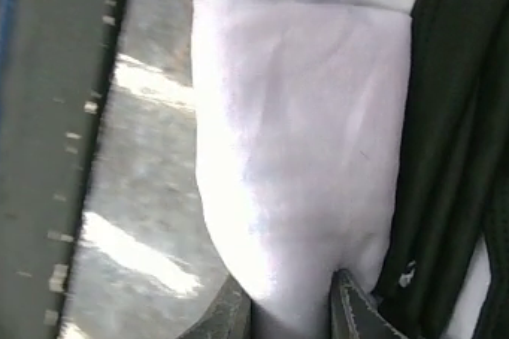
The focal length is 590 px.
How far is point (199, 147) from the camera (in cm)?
12.6
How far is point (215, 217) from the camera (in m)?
0.126
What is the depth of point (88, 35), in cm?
21.3
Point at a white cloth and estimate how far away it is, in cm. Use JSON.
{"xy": [300, 60], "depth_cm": 11.8}
